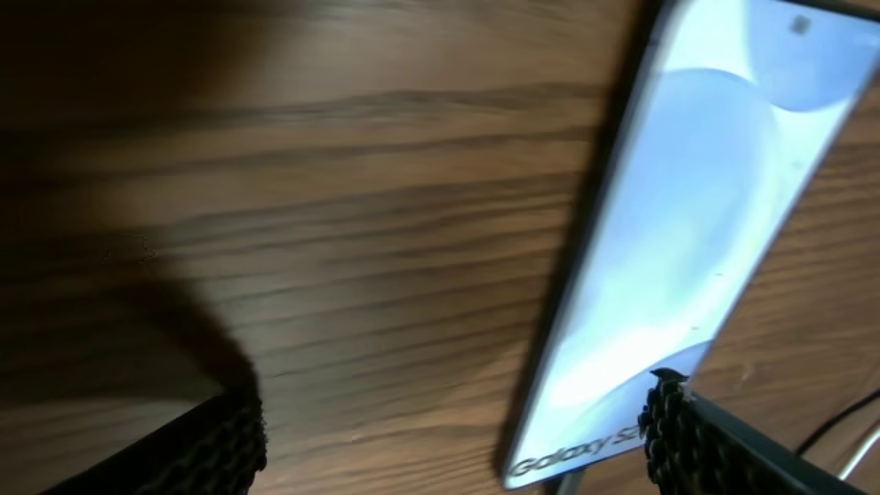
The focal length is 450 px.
### Vertically, in the tool's frame, how far is it from the tool tip's line to the phone at (x=756, y=69) in mm?
up by 65

### How should I move, left or right, to get my gripper in line with the phone at (x=756, y=69)?
right

### How much farther forward along the gripper's axis is the phone at (x=756, y=69) than the fingertips in mm?
29

